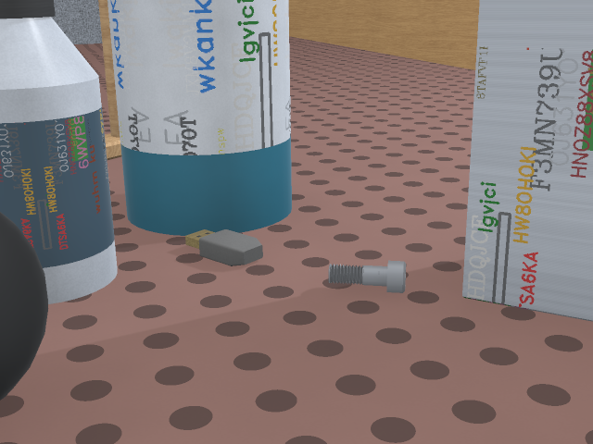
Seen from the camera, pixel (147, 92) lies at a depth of 34.0cm.
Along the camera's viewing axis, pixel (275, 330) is 25.8cm out.
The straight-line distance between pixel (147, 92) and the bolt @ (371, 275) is 13.8cm.
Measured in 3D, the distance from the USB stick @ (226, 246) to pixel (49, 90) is 9.8cm.
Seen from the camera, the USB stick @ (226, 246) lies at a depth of 31.6cm.
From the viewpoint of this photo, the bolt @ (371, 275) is 28.5cm away.
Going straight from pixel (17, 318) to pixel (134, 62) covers 18.1cm.
